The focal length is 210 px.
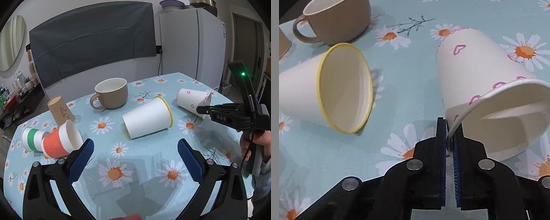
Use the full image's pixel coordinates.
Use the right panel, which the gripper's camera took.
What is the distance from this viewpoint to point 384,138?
17.9cm

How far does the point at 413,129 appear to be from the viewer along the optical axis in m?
0.18

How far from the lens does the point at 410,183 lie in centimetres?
7.8

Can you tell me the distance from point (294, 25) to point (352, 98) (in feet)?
0.59

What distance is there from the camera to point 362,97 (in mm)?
198

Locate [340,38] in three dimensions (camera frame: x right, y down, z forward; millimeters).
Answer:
(-107, -96, 266)

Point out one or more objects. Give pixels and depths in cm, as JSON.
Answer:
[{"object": "heart-printed paper cup", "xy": [478, 77], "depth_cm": 10.3}]

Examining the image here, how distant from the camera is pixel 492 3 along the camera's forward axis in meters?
0.27

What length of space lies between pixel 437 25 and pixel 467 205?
9.40 inches

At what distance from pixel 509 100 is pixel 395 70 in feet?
0.44

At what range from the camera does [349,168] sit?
0.553 ft

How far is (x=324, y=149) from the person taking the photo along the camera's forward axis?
0.609 feet

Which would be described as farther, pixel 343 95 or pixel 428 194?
pixel 343 95

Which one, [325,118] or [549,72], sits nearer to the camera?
[325,118]

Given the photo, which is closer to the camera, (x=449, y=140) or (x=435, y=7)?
(x=449, y=140)

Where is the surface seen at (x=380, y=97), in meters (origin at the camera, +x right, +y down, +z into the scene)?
(-0.034, -0.012, 0.206)

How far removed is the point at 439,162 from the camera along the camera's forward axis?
87mm

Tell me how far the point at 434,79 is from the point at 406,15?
0.15 metres
